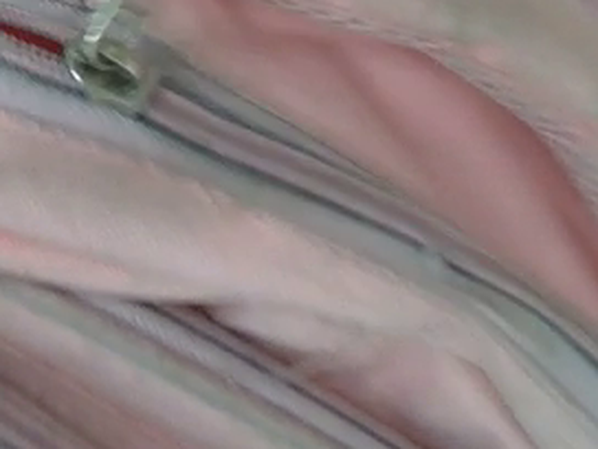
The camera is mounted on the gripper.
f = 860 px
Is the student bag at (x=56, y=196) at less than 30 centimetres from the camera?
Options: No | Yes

Yes

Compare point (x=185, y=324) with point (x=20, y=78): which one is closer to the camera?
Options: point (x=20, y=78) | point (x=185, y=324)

point (x=20, y=78)

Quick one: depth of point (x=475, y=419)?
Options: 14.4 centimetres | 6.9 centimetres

14.4 centimetres

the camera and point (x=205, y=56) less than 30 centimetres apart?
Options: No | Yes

Yes

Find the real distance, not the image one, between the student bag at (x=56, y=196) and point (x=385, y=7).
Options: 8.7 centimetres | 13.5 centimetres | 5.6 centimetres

5.6 centimetres

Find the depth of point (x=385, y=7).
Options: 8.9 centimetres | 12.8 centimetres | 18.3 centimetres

12.8 centimetres

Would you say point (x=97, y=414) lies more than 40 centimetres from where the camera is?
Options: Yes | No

No

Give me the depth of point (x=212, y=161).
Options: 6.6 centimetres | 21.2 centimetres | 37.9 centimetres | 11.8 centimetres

11.8 centimetres

